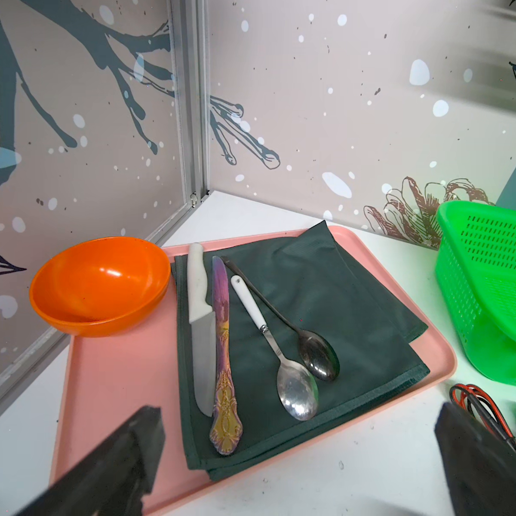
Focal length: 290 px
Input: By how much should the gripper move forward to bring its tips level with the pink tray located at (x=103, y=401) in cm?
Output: 10.2cm
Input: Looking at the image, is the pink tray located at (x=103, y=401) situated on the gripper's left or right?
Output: left
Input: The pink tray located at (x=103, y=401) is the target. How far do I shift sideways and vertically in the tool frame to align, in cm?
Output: 16.7cm to the left, then 12.8cm down
